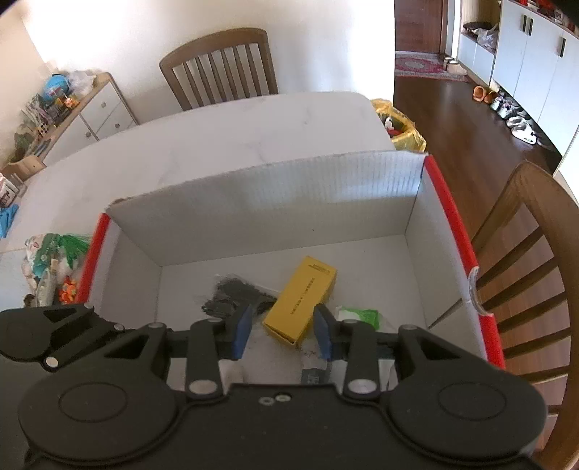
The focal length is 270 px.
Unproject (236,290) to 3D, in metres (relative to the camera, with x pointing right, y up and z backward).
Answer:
(-0.043, -0.039, -0.237)

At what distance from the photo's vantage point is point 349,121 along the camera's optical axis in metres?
0.365

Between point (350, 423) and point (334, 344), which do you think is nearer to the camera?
point (350, 423)

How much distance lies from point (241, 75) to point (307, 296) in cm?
105.7

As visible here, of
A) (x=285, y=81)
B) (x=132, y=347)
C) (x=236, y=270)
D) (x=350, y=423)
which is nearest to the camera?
(x=350, y=423)

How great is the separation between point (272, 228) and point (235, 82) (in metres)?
1.015

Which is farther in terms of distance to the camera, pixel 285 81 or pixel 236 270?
pixel 285 81

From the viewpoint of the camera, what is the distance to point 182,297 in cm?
26.4

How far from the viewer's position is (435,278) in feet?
0.591

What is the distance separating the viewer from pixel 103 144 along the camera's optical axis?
0.513 metres

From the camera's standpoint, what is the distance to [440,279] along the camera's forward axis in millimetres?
169

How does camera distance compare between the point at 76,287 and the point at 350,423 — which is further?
the point at 76,287

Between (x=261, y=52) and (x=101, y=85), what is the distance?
2.470 ft

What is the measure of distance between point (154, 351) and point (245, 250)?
0.202m

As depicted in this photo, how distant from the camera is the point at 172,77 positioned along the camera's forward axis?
34.30 inches

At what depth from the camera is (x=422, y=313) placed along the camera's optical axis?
0.696 feet

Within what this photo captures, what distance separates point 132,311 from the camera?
0.723 feet

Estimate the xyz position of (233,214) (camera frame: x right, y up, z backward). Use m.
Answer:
(-0.043, 0.028, -0.223)

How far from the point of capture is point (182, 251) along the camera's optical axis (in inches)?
10.40

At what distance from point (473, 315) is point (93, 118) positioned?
4.263 ft

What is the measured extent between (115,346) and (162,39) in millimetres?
1247

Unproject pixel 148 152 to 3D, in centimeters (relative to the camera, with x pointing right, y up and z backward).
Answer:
(-25.0, 17.4, -42.9)

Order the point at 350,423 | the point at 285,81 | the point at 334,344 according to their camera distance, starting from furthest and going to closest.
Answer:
the point at 285,81 → the point at 334,344 → the point at 350,423
